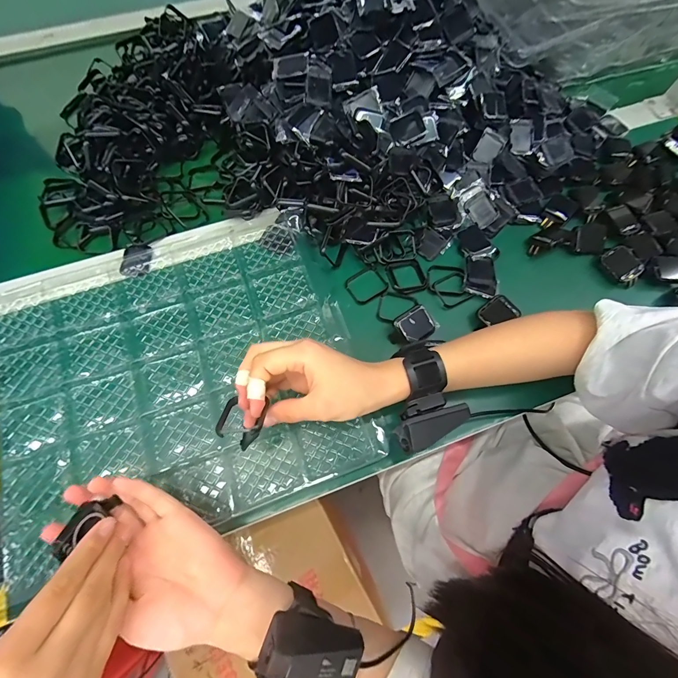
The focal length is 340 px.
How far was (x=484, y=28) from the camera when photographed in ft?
1.42

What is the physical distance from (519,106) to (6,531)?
0.74 meters

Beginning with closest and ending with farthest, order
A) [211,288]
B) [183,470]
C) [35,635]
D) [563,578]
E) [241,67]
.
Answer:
[35,635]
[563,578]
[183,470]
[211,288]
[241,67]

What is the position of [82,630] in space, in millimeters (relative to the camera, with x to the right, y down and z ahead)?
(-158, 180, 209)

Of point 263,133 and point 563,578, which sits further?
point 263,133

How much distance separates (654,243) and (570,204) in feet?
0.35

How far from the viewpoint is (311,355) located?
0.27m

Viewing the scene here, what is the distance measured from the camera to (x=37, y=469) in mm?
328

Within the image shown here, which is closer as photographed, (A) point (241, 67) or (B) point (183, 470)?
(B) point (183, 470)

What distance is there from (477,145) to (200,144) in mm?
370

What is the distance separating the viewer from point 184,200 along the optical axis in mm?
435

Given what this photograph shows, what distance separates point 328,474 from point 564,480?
0.29 meters

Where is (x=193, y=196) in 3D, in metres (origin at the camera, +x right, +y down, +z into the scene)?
(-0.188, -0.184, 0.437)

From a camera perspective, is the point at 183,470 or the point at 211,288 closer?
the point at 183,470

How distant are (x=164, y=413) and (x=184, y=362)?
0.06 metres

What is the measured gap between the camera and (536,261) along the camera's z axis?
1.357 ft

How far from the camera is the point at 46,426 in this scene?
1.116 ft

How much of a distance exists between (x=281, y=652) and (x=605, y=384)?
0.32 m

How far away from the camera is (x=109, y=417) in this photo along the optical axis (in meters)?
0.35

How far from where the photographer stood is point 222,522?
1.006 ft

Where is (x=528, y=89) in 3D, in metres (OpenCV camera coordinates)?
(0.253, -0.333, 0.454)

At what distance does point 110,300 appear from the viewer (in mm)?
383

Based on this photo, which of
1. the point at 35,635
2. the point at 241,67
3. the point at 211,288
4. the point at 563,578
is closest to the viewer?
the point at 35,635
